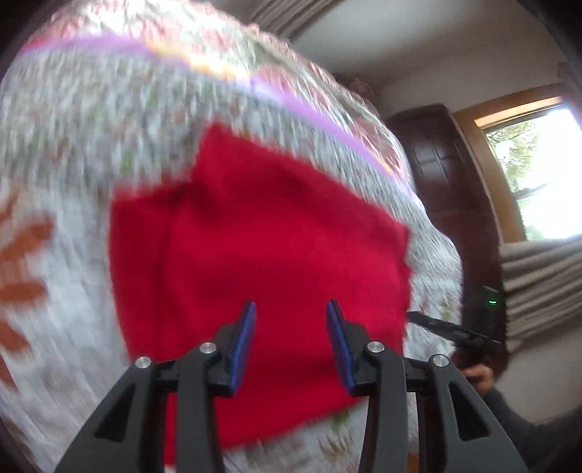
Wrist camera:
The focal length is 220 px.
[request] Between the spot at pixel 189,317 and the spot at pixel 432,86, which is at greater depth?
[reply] spot at pixel 432,86
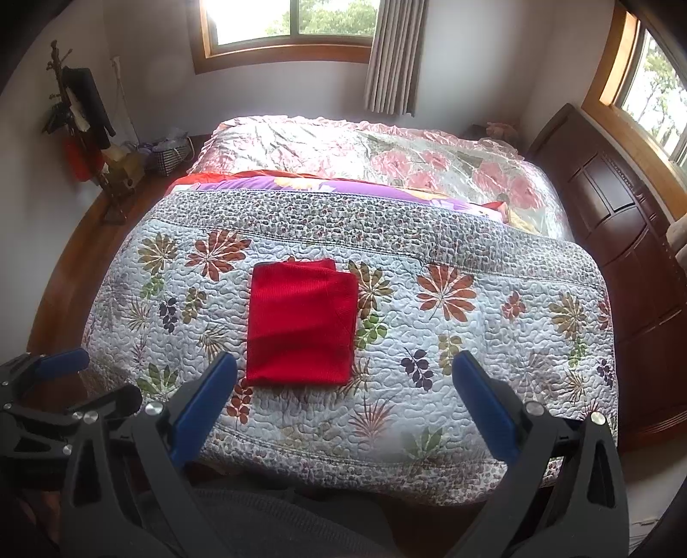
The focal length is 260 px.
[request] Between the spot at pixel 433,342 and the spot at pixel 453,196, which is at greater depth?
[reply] spot at pixel 453,196
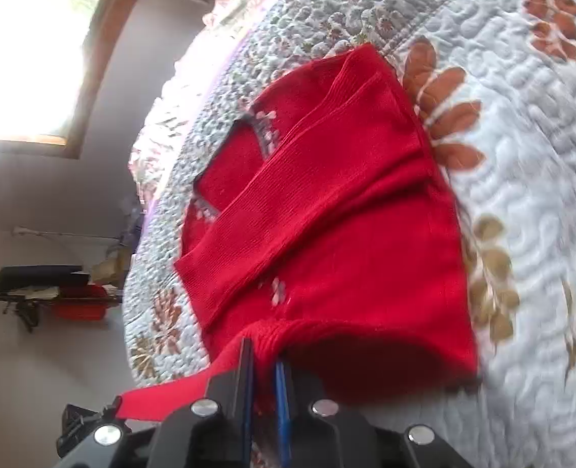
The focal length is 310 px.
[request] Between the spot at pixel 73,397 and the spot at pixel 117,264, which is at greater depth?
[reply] spot at pixel 117,264
